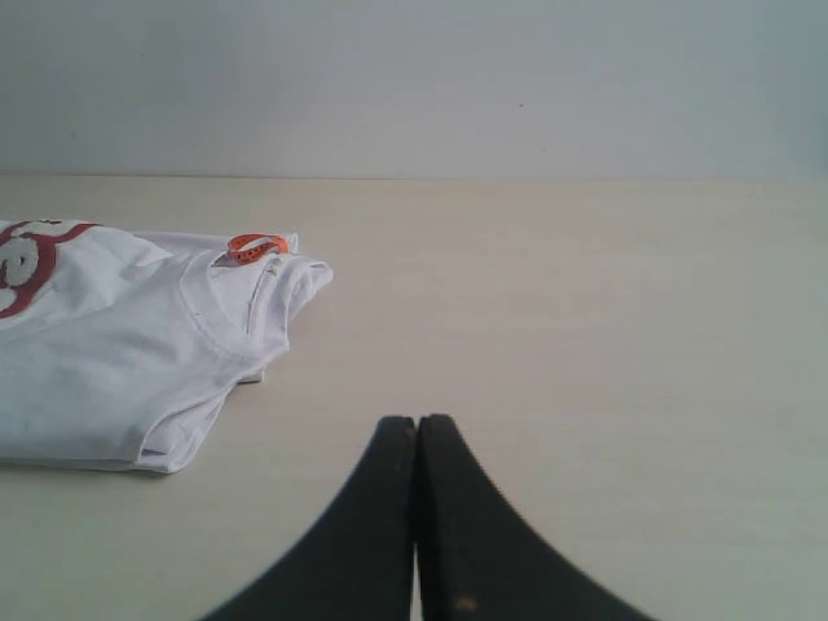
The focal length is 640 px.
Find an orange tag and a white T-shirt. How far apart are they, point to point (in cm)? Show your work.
Orange tag: pixel (239, 249), depth ≈ 46.9 cm
White T-shirt: pixel (131, 333), depth ≈ 39.5 cm
Offset in the image plane ≈ 7.3 cm
Depth offset = 46.9 - 39.5 = 7.4 cm
Total distance = sqrt(offset in the image plane^2 + depth offset^2) = sqrt(7.3^2 + 7.4^2) = 10.4 cm
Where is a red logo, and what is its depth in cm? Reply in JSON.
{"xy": [30, 242], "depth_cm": 47.7}
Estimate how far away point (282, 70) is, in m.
0.627
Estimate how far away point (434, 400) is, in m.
0.402
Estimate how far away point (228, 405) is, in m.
0.396
